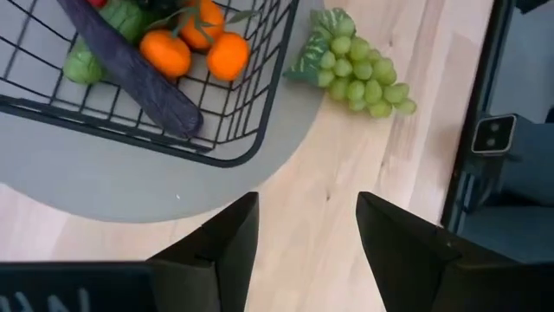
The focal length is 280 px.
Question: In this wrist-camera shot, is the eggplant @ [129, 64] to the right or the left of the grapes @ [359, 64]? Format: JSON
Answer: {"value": "left"}

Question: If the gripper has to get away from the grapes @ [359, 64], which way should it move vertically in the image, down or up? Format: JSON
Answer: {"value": "down"}

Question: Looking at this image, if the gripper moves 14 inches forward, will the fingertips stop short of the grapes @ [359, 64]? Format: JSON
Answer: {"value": false}

